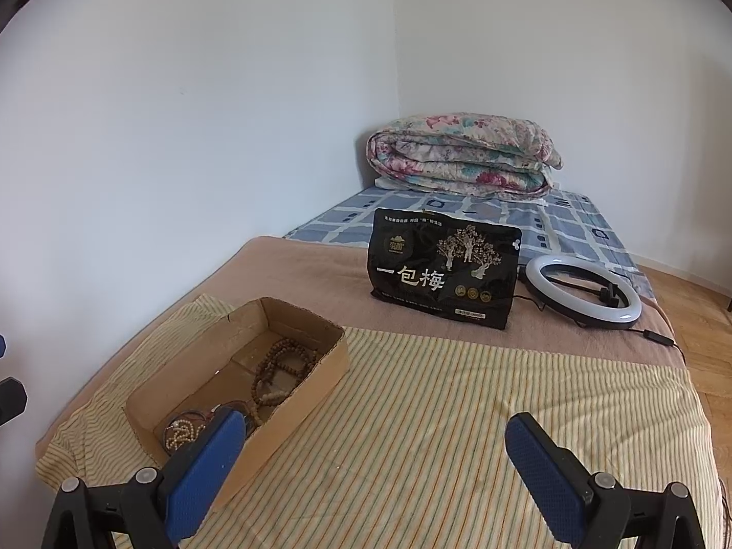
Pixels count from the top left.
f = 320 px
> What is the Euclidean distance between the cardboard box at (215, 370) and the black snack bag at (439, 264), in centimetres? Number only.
36.1
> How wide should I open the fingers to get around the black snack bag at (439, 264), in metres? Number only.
0.151
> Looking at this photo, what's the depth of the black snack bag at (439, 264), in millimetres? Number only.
462
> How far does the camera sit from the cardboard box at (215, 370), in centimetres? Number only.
39.5
